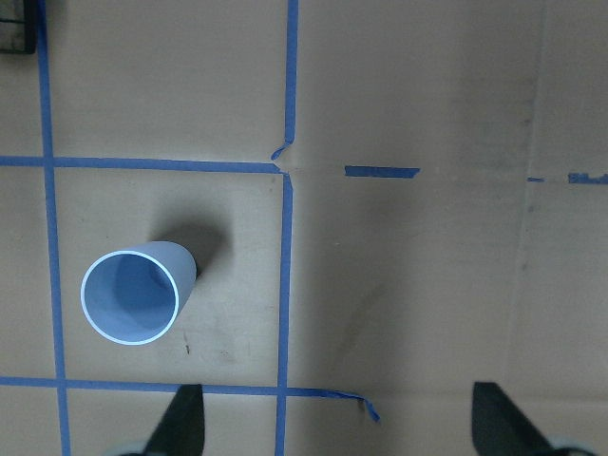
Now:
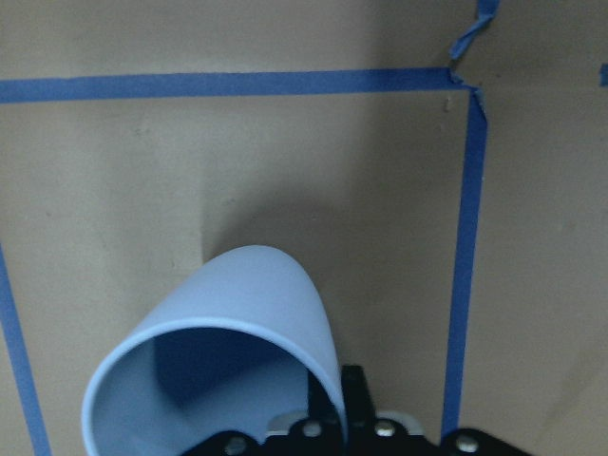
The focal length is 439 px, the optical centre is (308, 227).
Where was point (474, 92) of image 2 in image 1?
[286, 175]
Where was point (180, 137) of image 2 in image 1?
[148, 187]
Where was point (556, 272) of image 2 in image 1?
[333, 266]
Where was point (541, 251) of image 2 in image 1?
[324, 254]
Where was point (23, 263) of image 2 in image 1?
[66, 243]
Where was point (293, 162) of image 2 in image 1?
[200, 202]
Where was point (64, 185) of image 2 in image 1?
[91, 206]
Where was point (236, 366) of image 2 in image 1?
[164, 300]
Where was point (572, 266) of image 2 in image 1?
[342, 264]
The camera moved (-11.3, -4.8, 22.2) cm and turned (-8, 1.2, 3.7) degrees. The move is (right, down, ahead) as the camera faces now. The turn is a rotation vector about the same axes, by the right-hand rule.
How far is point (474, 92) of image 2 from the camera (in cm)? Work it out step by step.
In image 1: (286, 175)
Lens distortion: small
Corrected for the turn = (286, 175) rotated by (8, -1.2, -3.7) degrees = (271, 113)
Parallax in x = 271 − 474 = -203 px
Pixels from centre = 271 − 308 = -37 px
Depth = (focal length × move right − pixels from centre × move ahead) ÷ parallax = (439 × (-11.3) − (-37) × 22.2) ÷ (-203) = (-4960.7 − (-821.4)) ÷ (-203) = -4139.3 ÷ (-203) = 20.4 cm
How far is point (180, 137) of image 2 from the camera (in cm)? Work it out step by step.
In image 1: (148, 187)
Lens distortion: small
Corrected for the turn = (148, 187) rotated by (8, -1.2, -3.7) degrees = (130, 135)
Parallax in x = 130 − 180 = -50 px
Pixels from centre = 130 − 308 = -178 px
Depth = (focal length × move right − pixels from centre × move ahead) ÷ parallax = (439 × (-11.3) − (-178) × 22.2) ÷ (-50) = (-4960.7 − (-3951.6)) ÷ (-50) = -1009.1 ÷ (-50) = 20.2 cm
